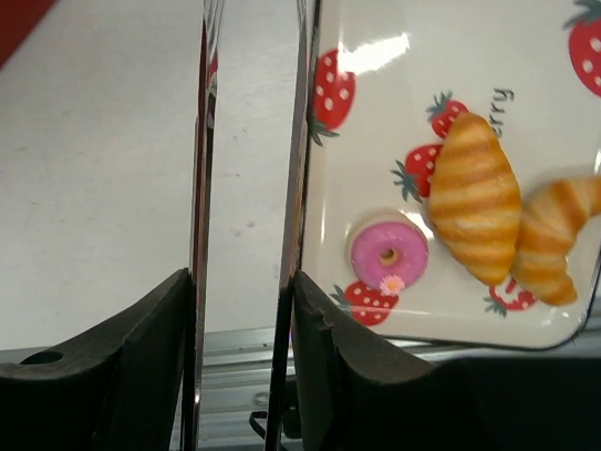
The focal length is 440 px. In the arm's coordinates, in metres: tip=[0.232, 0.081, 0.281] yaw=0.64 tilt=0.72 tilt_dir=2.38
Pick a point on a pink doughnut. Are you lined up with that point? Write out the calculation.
Pink doughnut: at (387, 248)
Where the gripper would land if it went straight down: (293, 203)
Error right in the picture ≈ 0.084 m
Error up in the picture ≈ -0.034 m
Picture right, in the arm's axes = (cos(yaw), sin(yaw)) = (cos(0.64), sin(0.64)) = (0.802, 0.597)
Picture up, in the arm's axes = (-sin(yaw), cos(yaw)) = (-0.597, 0.802)
Move = error right × picture right + error up × picture up = 0.084 × (0.802, 0.597) + (-0.034) × (-0.597, 0.802) = (0.088, 0.023) m
New position = tip + move = (0.232, 0.081) + (0.088, 0.023) = (0.320, 0.104) m
Length of the move = √(0.088² + 0.023²) = 0.091 m
Lined up (within 0.02 m)? 0.091 ≥ 0.02, so no
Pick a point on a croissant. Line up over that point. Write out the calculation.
Croissant: at (474, 200)
Where the gripper would land if it went straight down: (293, 203)
Error right in the picture ≈ 0.143 m
Error up in the picture ≈ 0.012 m
Picture right, in the arm's axes = (cos(yaw), sin(yaw)) = (cos(0.64), sin(0.64)) = (0.802, 0.597)
Picture up, in the arm's axes = (-sin(yaw), cos(yaw)) = (-0.597, 0.802)
Move = error right × picture right + error up × picture up = 0.143 × (0.802, 0.597) + 0.012 × (-0.597, 0.802) = (0.108, 0.095) m
New position = tip + move = (0.232, 0.081) + (0.108, 0.095) = (0.340, 0.176) m
Length of the move = √(0.108² + 0.095²) = 0.144 m
Lined up before moving (within 0.02 m)? 0.144 ≥ 0.02, so no
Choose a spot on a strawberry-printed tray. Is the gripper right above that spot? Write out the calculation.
Strawberry-printed tray: at (422, 43)
Where the gripper would land if it went straight down: (293, 203)
Error right in the picture ≈ 0.106 m
Error up in the picture ≈ 0.137 m
Picture right, in the arm's axes = (cos(yaw), sin(yaw)) = (cos(0.64), sin(0.64)) = (0.802, 0.597)
Picture up, in the arm's axes = (-sin(yaw), cos(yaw)) = (-0.597, 0.802)
Move = error right × picture right + error up × picture up = 0.106 × (0.802, 0.597) + 0.137 × (-0.597, 0.802) = (0.003, 0.173) m
New position = tip + move = (0.232, 0.081) + (0.003, 0.173) = (0.235, 0.254) m
Length of the move = √(0.003² + 0.173²) = 0.173 m
Lined up (within 0.02 m)? 0.173 ≥ 0.02, so no
